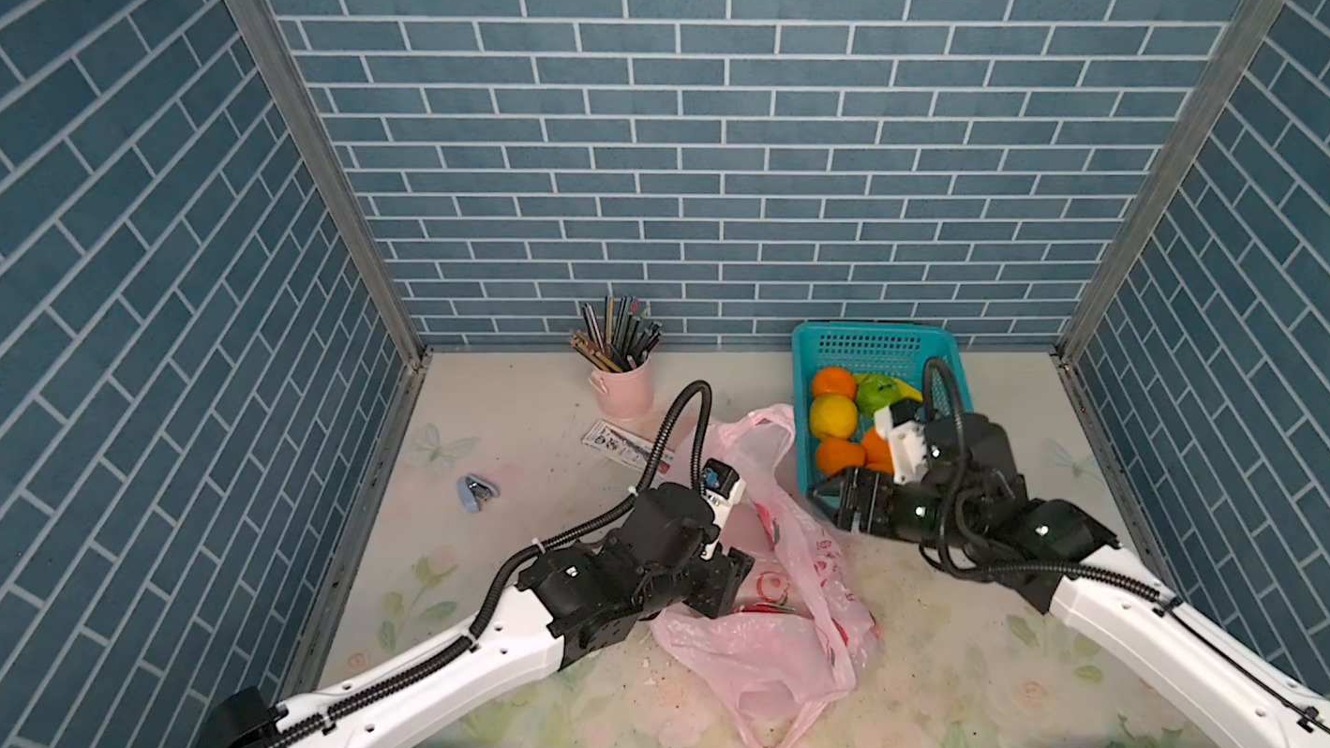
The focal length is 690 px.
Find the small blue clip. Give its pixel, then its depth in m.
(473, 491), 1.018 m
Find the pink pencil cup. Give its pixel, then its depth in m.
(614, 390), 1.064 m
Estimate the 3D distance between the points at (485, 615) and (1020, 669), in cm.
70.7
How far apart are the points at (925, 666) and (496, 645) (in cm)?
59.7
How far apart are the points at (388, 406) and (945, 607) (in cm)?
96.3
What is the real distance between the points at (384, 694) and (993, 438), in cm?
48.2
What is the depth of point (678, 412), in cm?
58.3
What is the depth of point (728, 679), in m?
0.77
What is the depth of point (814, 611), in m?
0.81
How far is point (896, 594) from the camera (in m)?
0.95
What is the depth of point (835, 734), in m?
0.83
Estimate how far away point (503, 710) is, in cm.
84.2
